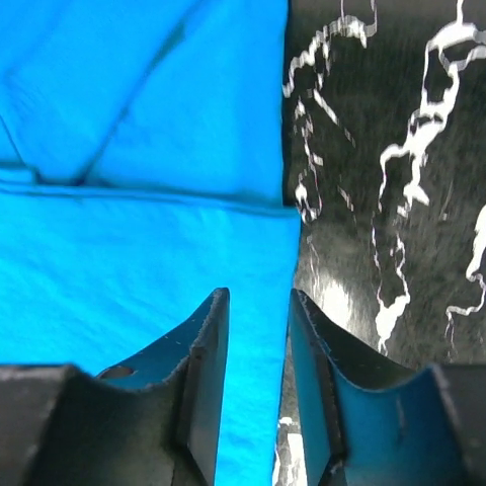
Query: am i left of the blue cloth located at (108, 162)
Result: No.
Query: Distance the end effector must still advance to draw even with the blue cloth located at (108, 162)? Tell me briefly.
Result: Estimated 9.2 cm.
